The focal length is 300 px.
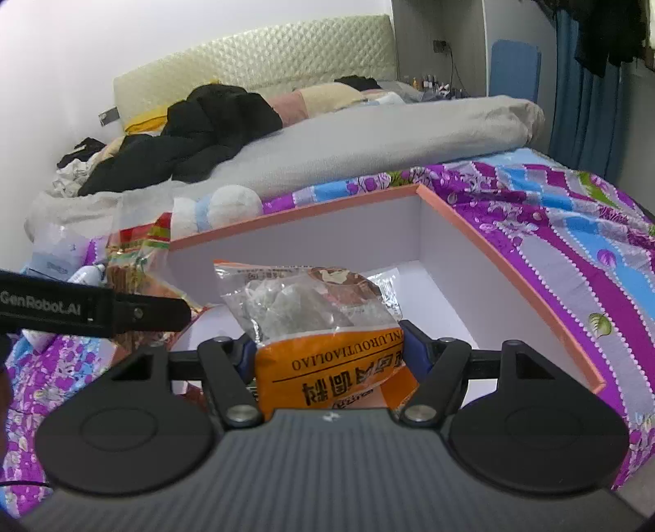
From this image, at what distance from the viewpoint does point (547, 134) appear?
1737 mm

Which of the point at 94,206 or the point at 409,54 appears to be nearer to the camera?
the point at 94,206

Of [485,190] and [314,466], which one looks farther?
[485,190]

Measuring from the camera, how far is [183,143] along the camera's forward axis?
721 millimetres

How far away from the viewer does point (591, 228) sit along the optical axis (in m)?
0.378

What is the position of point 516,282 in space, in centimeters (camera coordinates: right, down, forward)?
(14.5, 2.2, 20.8)

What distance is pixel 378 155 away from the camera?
0.607m

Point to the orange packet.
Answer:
(328, 368)

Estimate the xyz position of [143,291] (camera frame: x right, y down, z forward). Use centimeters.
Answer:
(-10.4, 2.1, 14.3)

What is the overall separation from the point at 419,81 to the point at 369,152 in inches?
61.84

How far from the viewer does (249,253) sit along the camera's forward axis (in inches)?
14.19

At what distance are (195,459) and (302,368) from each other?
0.064 m

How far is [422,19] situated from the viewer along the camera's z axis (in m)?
1.511

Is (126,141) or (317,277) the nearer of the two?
(317,277)

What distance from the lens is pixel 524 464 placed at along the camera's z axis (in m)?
0.035

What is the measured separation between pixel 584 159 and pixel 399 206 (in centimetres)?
214.7

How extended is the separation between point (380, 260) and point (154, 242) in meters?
0.300

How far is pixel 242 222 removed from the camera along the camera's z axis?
1.114 feet
